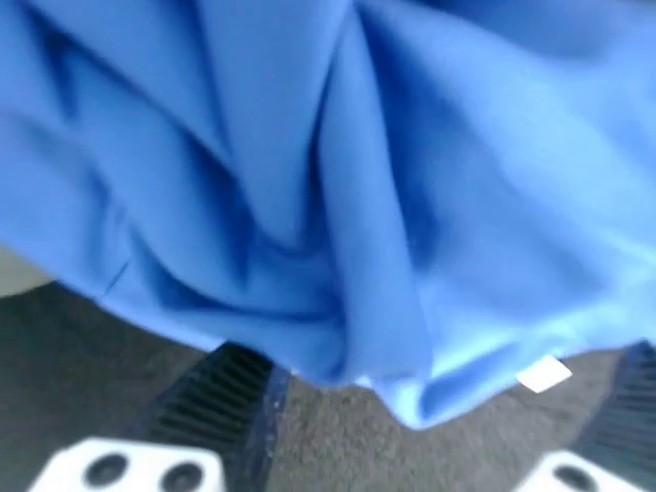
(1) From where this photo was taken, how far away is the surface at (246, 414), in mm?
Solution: 93 mm
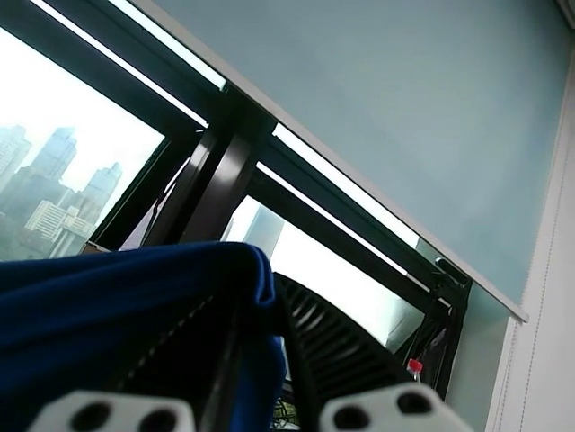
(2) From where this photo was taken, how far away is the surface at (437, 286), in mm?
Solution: 1050 mm
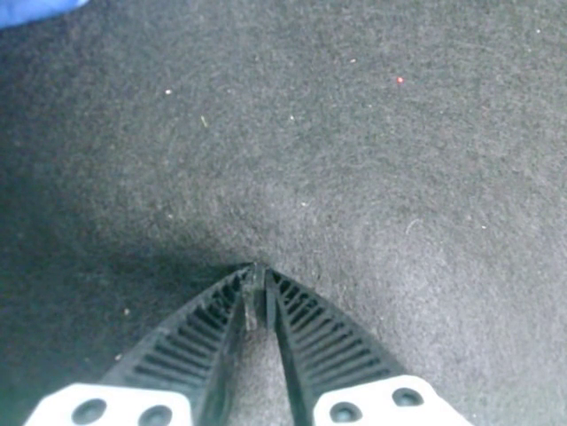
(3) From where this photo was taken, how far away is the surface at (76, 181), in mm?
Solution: 133 mm
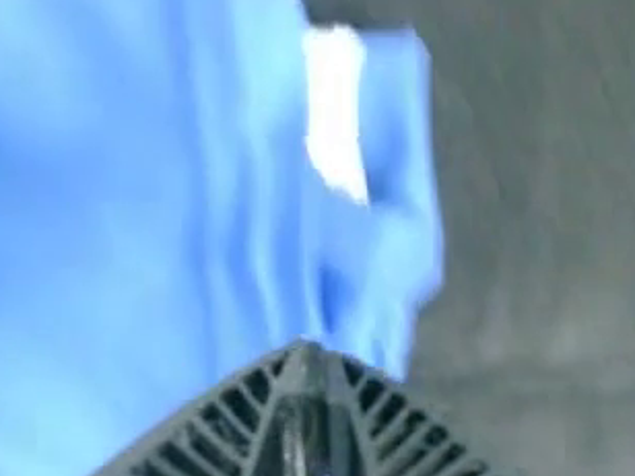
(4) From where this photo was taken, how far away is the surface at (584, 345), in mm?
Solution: 248 mm
